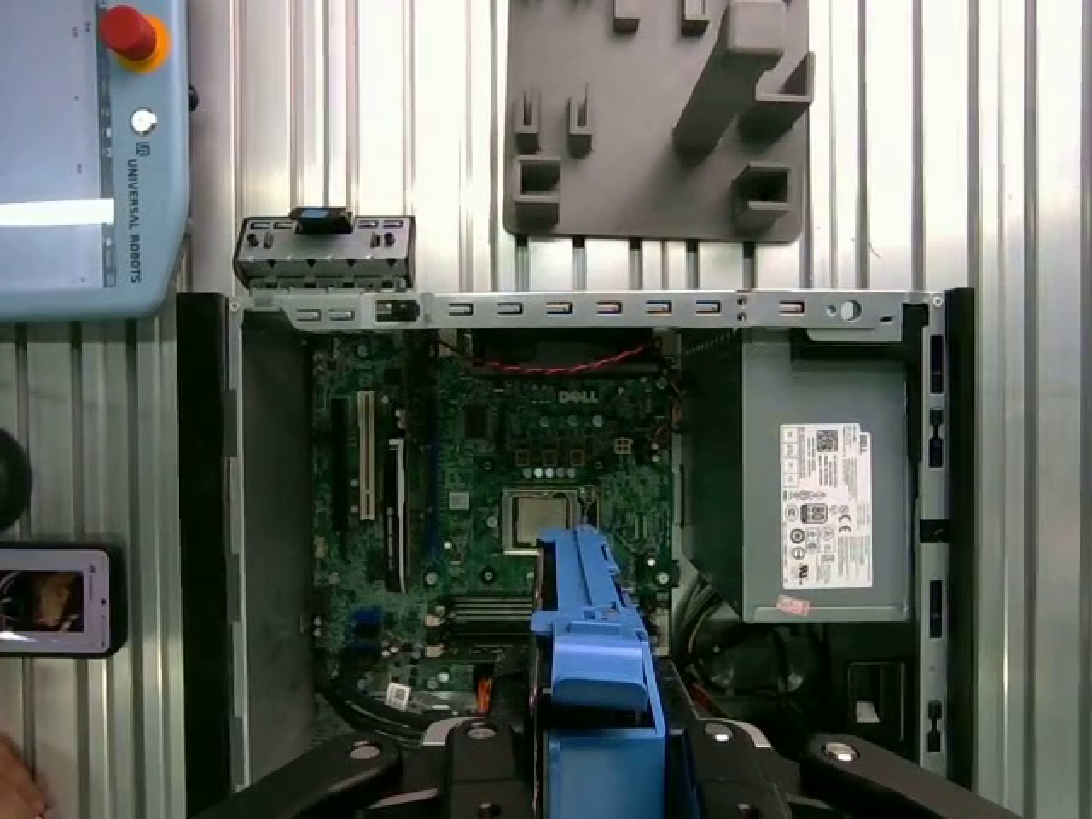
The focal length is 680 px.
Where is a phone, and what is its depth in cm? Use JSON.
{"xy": [62, 589], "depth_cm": 46.3}
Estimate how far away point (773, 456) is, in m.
0.315
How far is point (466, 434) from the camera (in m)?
0.454
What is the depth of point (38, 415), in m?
0.474
